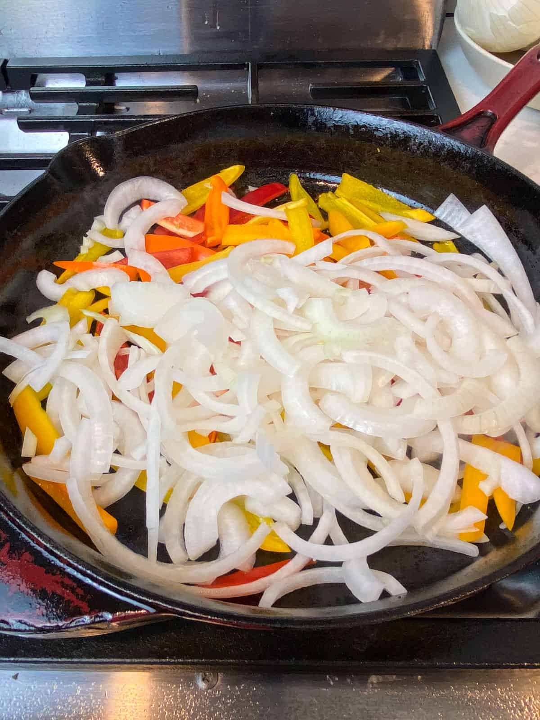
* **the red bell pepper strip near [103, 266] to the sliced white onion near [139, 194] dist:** 5.9 centimeters
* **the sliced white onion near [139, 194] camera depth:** 43.6 centimeters
